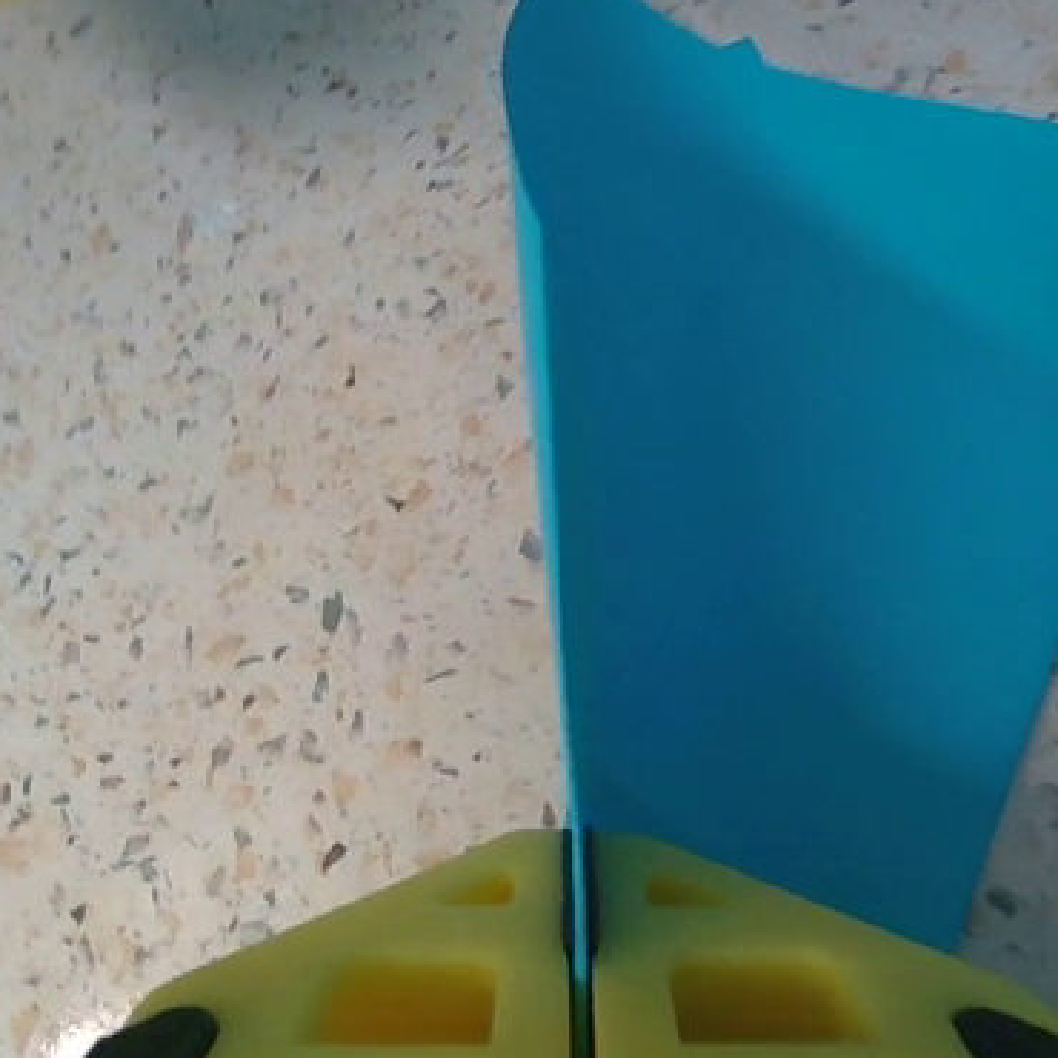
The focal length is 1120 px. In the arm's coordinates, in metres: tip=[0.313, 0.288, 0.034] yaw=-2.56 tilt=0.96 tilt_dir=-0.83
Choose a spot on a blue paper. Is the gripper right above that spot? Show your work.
Blue paper: pixel (850, 330)
Where the gripper would land: (637, 926)
Error right in the picture ≈ 0.030 m
Error up in the picture ≈ 0.068 m
Picture right, in the arm's axes = (cos(yaw), sin(yaw)) = (cos(-2.56), sin(-2.56)) = (-0.836, -0.549)
Picture up, in the arm's axes = (-sin(yaw), cos(yaw)) = (0.549, -0.836)
Move = error right · picture right + error up · picture up = 0.030 · (-0.836, -0.549) + 0.068 · (0.549, -0.836) = (0.012, -0.073) m
Goal = tip + move = (0.313, 0.288) + (0.012, -0.073) = (0.325, 0.215) m
Distance to move = √(0.012² + (-0.073)²) = 0.074 m
Lined up (within 0.02 m)? 0.074 ≥ 0.02, so no
